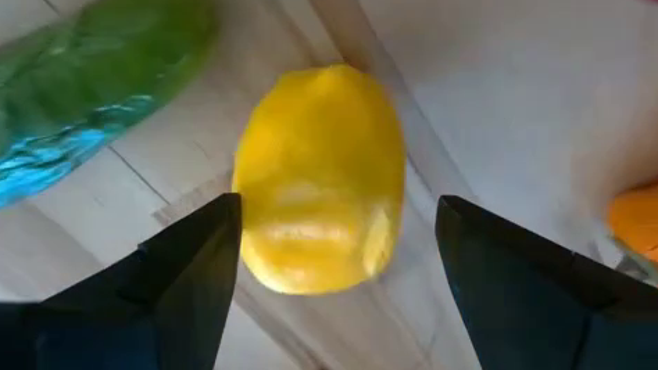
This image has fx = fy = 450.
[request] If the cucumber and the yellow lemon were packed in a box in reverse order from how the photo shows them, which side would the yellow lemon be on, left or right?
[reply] Left
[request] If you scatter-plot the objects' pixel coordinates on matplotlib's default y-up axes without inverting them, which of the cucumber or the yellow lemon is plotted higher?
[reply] The yellow lemon
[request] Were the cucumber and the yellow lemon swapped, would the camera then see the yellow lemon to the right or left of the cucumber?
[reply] Left
